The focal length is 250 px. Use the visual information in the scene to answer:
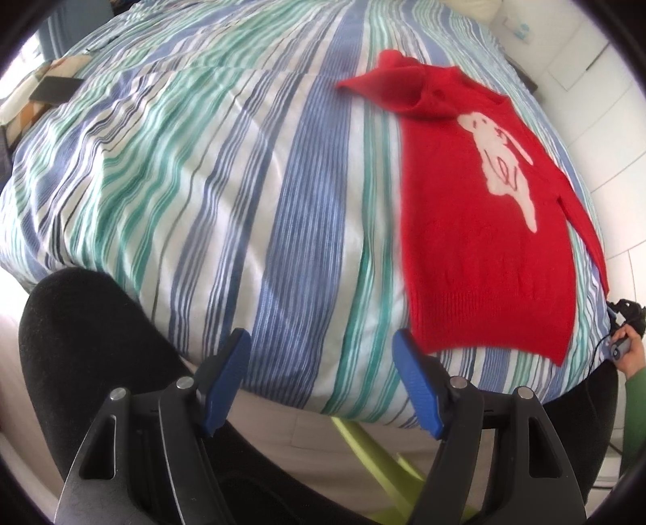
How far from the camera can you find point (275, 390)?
0.521 feet

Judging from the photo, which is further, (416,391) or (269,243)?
(269,243)

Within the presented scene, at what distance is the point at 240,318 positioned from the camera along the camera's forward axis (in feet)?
0.489

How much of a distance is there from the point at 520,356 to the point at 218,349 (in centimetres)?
28.9

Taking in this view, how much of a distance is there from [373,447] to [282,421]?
0.264 meters

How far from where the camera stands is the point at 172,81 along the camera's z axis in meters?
0.202

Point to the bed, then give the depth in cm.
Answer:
(202, 161), 17.4 cm

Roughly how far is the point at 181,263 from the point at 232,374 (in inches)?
3.67

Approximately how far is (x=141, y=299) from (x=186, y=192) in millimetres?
85

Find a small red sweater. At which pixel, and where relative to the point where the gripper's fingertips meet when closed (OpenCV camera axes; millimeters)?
[489,242], offset (163, -59, 71)

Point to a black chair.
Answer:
(93, 343)

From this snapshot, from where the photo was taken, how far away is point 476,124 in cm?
27.6

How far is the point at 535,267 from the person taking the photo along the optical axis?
216 mm

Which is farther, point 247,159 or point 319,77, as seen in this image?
point 319,77

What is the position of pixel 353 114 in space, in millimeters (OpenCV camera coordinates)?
(35, -165, 231)

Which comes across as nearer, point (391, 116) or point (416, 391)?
point (416, 391)

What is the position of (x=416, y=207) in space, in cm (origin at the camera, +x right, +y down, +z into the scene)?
(8.1, -5.1, 19.8)

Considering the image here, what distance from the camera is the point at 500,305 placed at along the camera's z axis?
0.189m

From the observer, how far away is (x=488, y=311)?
18.4 cm

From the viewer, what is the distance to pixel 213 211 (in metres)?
0.162
